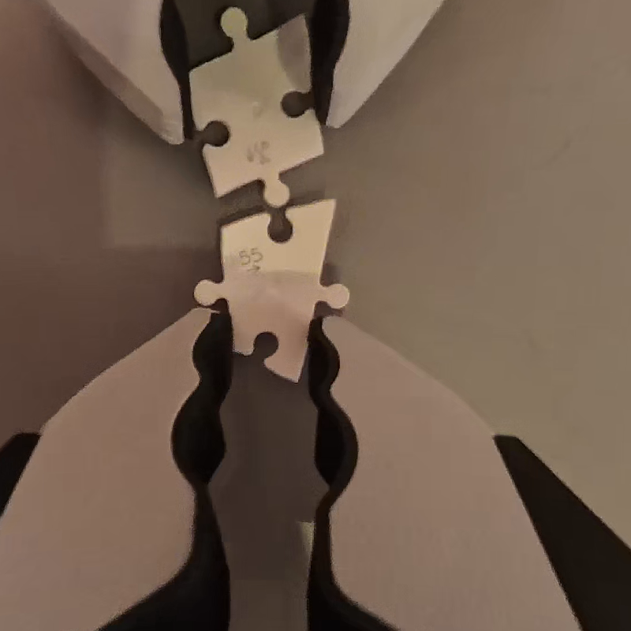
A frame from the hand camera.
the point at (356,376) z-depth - 11 centimeters
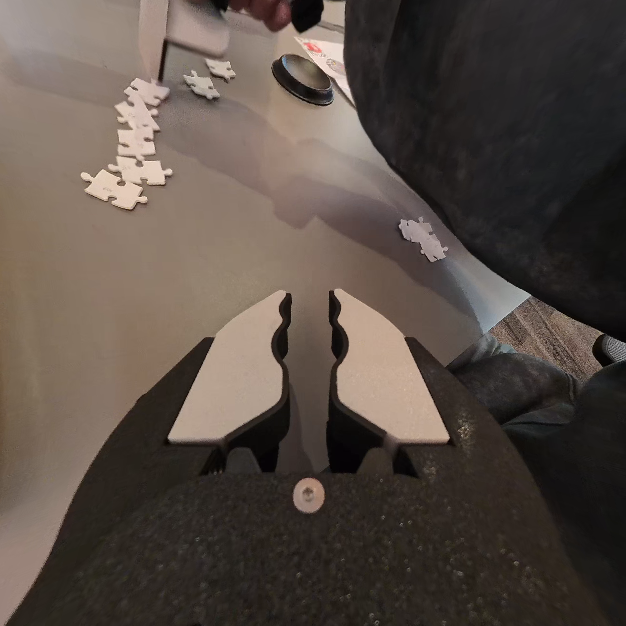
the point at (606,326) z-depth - 22 centimeters
